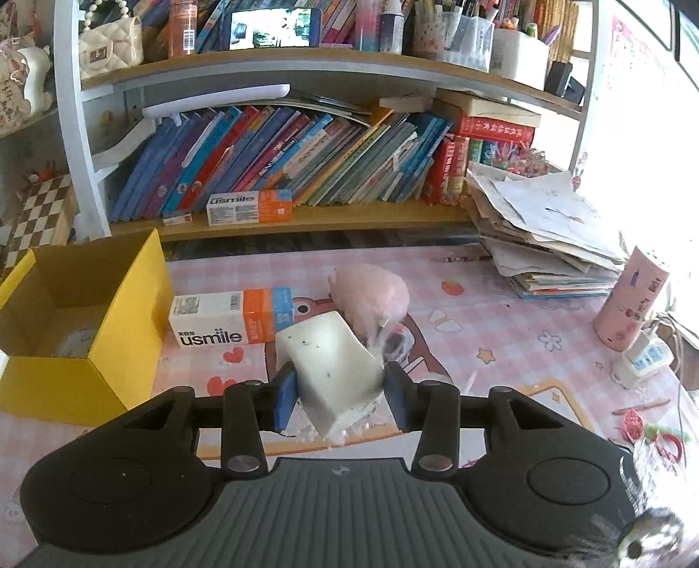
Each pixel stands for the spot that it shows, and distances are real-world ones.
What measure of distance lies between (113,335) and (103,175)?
1.211 ft

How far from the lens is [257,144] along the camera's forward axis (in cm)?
51.5

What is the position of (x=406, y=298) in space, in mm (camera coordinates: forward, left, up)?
(384, -81, -9)

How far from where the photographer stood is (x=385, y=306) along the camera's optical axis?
36.2 centimetres

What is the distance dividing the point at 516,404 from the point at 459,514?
45 millimetres

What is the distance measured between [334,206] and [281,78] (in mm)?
305

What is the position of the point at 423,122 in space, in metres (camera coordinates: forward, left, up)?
(0.562, -0.165, 0.330)

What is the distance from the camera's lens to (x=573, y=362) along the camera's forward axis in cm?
37.6

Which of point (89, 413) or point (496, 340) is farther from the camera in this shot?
point (496, 340)

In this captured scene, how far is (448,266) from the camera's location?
0.55m

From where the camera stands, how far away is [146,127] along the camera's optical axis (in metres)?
0.41

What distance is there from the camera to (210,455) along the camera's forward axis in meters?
0.27

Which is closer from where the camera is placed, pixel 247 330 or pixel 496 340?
pixel 247 330

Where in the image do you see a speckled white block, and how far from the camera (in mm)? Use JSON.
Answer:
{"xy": [333, 368], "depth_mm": 132}

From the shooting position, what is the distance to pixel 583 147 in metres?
0.50

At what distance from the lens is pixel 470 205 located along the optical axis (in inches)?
24.67

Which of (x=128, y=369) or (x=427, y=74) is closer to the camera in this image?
(x=128, y=369)

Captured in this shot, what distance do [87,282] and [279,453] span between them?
0.38 metres
